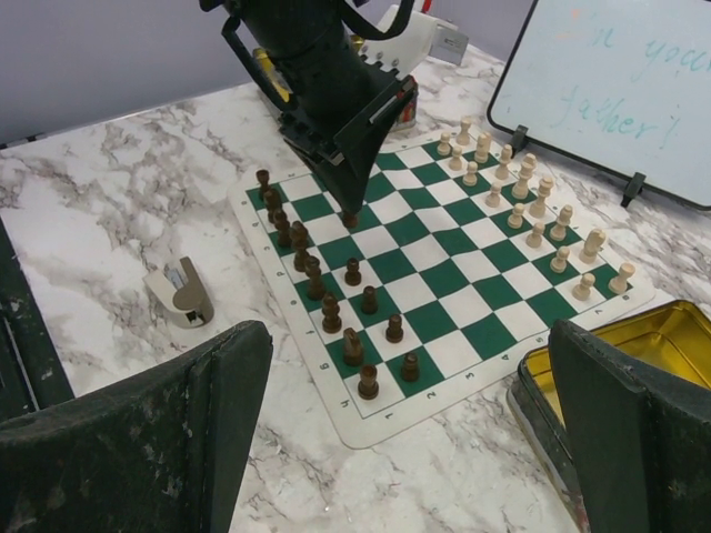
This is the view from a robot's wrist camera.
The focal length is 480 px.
approach-axis distance from the gripper tips to the dark pawn near 410,361: 10.6 cm
